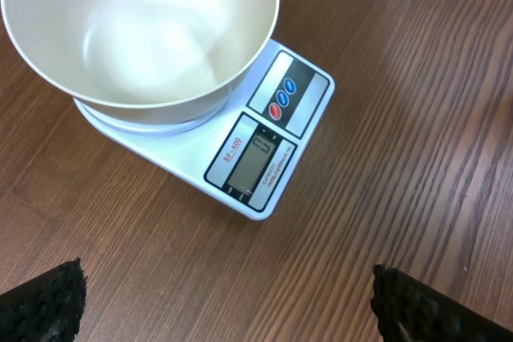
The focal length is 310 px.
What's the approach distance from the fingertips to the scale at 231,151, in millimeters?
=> 164 millimeters
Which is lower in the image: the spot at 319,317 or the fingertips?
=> The spot at 319,317
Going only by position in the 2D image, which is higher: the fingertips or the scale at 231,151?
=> The scale at 231,151
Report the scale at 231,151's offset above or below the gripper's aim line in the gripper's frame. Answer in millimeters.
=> 24 millimeters down
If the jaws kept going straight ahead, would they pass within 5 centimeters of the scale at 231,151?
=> Yes
